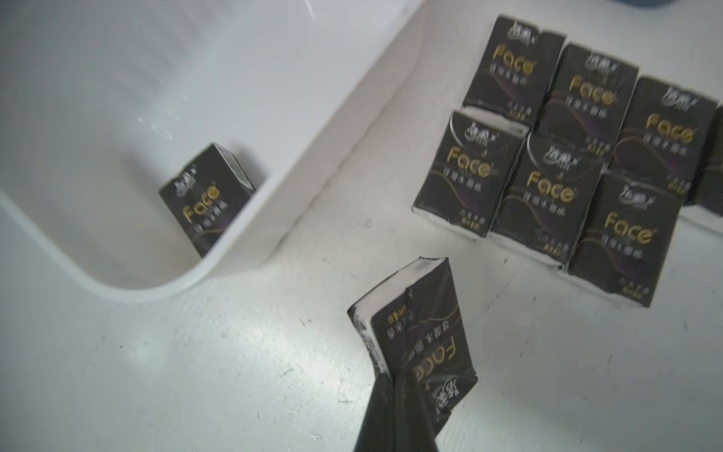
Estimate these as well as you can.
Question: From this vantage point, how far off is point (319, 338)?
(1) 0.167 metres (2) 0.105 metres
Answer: 1

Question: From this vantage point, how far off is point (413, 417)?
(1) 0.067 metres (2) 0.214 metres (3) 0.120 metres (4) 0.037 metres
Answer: 1

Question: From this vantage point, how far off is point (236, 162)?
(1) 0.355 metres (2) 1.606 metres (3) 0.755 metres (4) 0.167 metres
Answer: 4

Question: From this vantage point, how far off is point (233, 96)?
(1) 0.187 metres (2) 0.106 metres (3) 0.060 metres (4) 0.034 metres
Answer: 1

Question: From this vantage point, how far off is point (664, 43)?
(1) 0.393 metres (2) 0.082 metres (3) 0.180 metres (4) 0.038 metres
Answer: 3

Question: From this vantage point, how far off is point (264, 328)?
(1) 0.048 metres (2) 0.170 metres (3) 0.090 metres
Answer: 2

